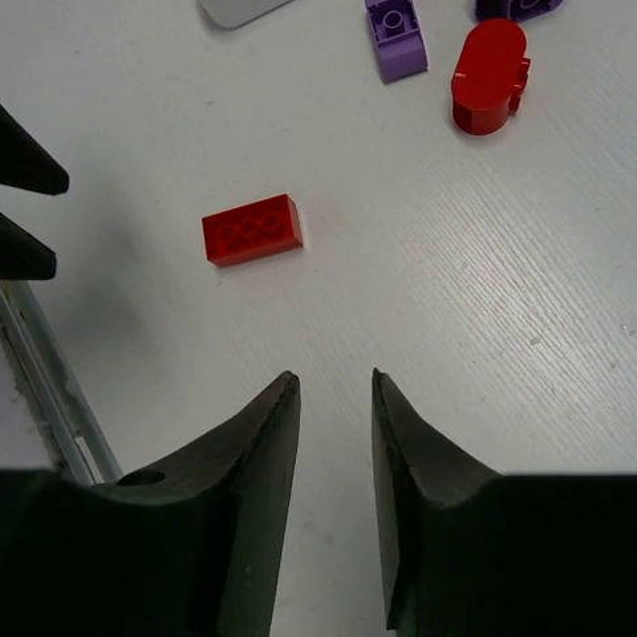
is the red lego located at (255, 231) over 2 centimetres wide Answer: yes
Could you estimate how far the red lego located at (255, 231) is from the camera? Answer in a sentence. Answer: The distance from the camera to the red lego located at (255, 231) is 35.3 centimetres.
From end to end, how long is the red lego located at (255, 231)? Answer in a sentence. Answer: Based on the photo, the length of the red lego located at (255, 231) is estimated at 6.8 centimetres.
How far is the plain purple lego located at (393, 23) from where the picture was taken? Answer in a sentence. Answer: From the viewpoint of this photo, the plain purple lego located at (393, 23) is 36.2 centimetres away.
